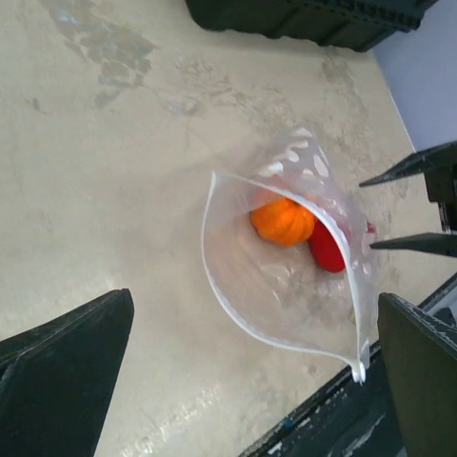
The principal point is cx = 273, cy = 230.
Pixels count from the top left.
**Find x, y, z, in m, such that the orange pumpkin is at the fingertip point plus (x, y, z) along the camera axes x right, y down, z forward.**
(0.019, -0.032, 0.300)

